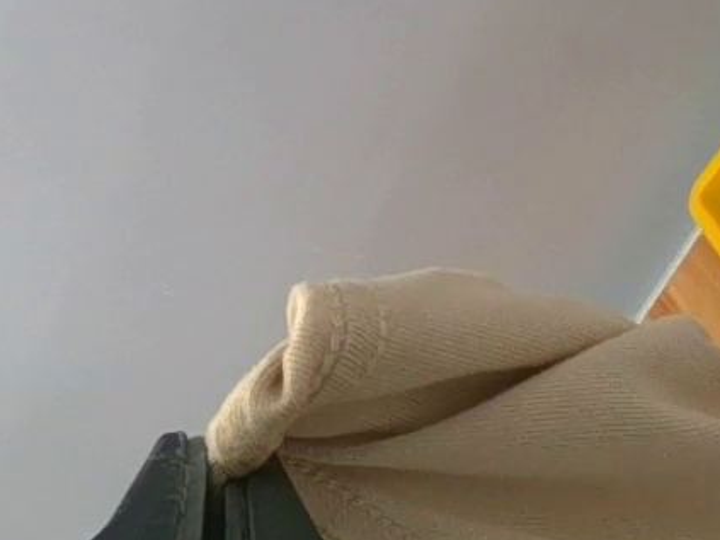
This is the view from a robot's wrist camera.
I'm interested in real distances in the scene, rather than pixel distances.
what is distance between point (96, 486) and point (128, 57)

Looks like 0.397 m.

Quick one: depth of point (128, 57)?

Depth: 0.793 m.

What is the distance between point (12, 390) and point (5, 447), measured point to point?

About 0.060 m apart.

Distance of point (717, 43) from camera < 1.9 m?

Yes

